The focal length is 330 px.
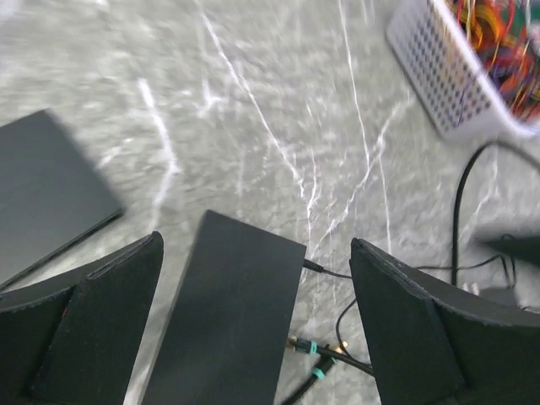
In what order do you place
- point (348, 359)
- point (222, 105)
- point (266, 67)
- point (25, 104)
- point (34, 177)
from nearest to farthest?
point (34, 177) < point (25, 104) < point (348, 359) < point (222, 105) < point (266, 67)

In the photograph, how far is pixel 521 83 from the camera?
388mm

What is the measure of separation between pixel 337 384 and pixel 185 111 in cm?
30.2

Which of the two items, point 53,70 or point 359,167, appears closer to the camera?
point 53,70

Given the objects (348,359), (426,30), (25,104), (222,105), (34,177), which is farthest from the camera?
(426,30)

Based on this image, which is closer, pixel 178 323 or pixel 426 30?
pixel 178 323

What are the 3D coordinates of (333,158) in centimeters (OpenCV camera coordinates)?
(7.6, -5.4, 38.5)

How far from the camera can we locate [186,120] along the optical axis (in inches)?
12.86

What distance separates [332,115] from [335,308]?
0.741 feet

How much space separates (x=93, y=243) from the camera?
264 millimetres

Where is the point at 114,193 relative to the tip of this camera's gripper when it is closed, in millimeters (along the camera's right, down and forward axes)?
(-115, -26, 109)

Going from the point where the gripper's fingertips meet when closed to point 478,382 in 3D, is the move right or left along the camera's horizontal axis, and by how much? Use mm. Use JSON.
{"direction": "right", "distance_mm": 45}

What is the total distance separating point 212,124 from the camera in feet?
1.103

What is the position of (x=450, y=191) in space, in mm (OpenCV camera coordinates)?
(248, -19, 448)

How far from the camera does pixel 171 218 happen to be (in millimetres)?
294

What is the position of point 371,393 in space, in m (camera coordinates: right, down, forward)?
(0.101, 0.186, 0.321)

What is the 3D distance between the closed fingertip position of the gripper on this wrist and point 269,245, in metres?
0.145

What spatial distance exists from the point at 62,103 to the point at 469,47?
425 mm

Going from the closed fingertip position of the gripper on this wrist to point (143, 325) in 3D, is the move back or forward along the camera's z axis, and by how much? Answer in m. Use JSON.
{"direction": "back", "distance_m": 0.022}

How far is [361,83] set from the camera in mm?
439

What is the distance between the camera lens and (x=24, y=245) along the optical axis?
22.6cm

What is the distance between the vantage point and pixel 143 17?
34.0 cm

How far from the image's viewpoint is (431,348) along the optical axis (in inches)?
2.96

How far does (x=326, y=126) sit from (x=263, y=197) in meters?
0.127

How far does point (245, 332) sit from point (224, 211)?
0.112 m

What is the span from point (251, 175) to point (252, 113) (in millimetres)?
72

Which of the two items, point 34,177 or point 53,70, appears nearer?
point 34,177
